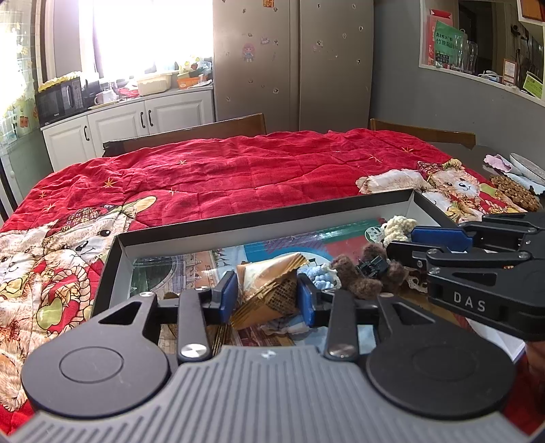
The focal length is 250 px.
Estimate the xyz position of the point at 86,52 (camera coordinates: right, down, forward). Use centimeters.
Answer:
(-148.8, -132.9, 132.1)

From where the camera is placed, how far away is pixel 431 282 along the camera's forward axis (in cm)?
11.6

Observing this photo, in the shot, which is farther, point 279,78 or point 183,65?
point 183,65

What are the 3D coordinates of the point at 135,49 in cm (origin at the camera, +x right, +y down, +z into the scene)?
(-108.9, -135.3, 151.1)

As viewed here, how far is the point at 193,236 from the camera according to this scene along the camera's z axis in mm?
219

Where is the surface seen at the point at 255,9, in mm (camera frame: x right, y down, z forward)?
(-68, -1028, 945)

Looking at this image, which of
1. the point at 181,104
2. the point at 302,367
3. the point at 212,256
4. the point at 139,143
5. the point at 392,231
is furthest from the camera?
the point at 181,104

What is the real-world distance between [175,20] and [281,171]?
1.982 metres

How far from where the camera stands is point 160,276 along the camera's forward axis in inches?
7.90

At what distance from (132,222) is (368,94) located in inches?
58.47

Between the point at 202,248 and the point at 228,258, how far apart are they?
0.027 meters

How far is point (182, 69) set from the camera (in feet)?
5.015

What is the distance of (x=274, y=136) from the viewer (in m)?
0.515

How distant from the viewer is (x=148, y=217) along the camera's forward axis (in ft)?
0.952

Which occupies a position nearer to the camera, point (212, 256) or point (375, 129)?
point (212, 256)

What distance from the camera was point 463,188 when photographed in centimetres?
34.1

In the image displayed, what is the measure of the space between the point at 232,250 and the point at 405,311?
170mm

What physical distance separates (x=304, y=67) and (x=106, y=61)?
1653mm

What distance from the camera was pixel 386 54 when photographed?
3.739 feet

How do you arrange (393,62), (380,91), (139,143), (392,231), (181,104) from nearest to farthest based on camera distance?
(392,231), (139,143), (393,62), (380,91), (181,104)

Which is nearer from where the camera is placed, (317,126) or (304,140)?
(304,140)

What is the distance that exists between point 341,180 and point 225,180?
168mm

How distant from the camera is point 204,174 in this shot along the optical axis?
379 millimetres
